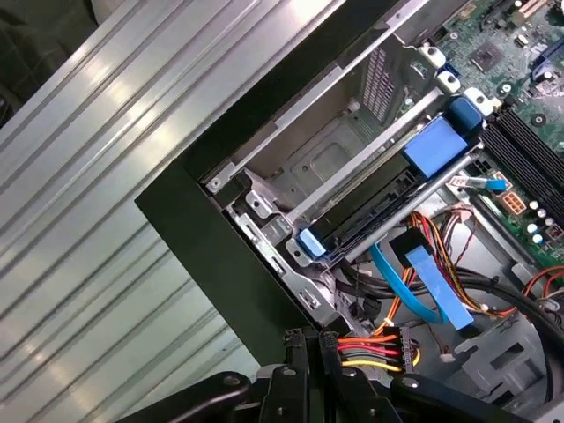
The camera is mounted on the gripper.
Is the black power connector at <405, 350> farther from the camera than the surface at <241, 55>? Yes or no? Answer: No
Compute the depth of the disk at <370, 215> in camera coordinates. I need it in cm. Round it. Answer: 19 centimetres
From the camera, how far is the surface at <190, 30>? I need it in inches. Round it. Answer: 15 inches
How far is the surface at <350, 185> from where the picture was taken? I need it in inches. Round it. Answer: 8 inches
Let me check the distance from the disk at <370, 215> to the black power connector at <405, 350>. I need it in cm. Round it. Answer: 7 centimetres
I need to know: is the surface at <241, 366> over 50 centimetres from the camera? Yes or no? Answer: No
